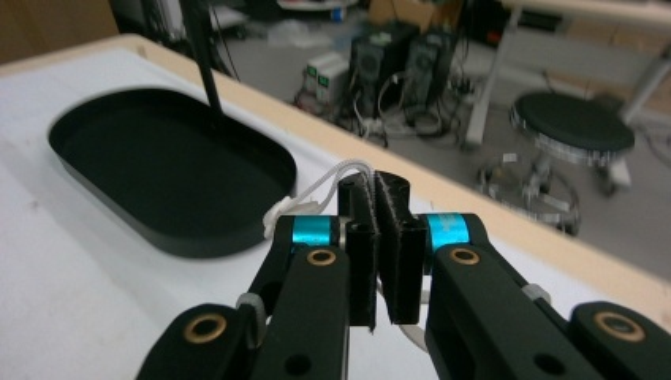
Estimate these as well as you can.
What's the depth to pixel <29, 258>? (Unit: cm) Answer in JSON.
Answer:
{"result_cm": 28.0}
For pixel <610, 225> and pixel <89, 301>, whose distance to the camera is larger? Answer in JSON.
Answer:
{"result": "pixel <610, 225>"}
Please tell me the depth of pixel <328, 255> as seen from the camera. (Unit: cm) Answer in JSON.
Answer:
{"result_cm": 6.9}
